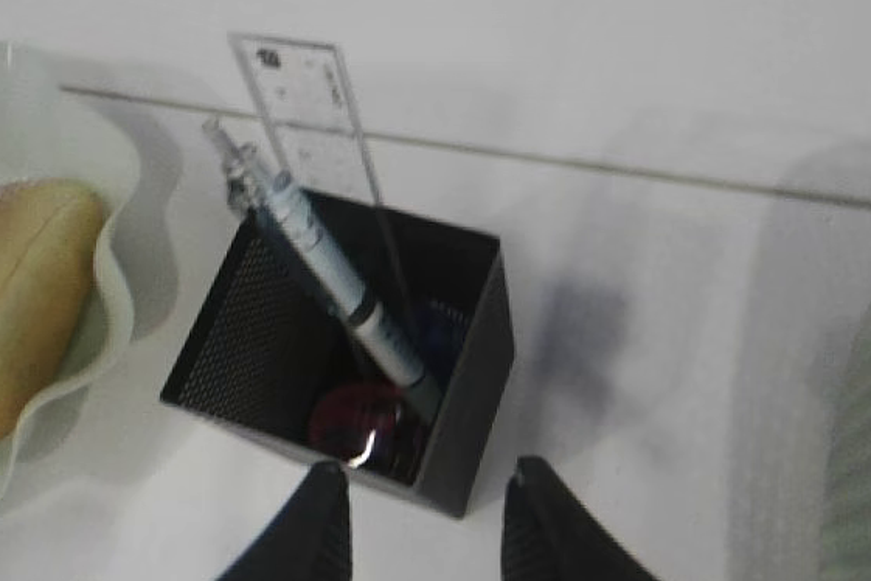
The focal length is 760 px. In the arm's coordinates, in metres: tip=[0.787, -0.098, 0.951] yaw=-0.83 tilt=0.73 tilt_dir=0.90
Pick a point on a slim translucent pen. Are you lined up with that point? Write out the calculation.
Slim translucent pen: at (325, 264)
Going straight down, the gripper lands at: (479, 519)
Offset right in the picture ≈ -0.035 m
Offset up in the picture ≈ 0.066 m
Picture right, in the arm's axes = (cos(yaw), sin(yaw)) = (cos(-0.83), sin(-0.83)) = (0.675, -0.738)
Picture up, in the arm's axes = (-sin(yaw), cos(yaw)) = (0.738, 0.675)
Move = offset right × picture right + offset up × picture up = -0.035 × (0.675, -0.738) + 0.066 × (0.738, 0.675) = (0.025, 0.070) m
New position = tip + move = (0.787, -0.098) + (0.025, 0.070) = (0.812, -0.028) m
Length of the move = √(0.025² + 0.070²) = 0.074 m
Lined up (within 0.02 m)? 0.074 ≥ 0.02, so no
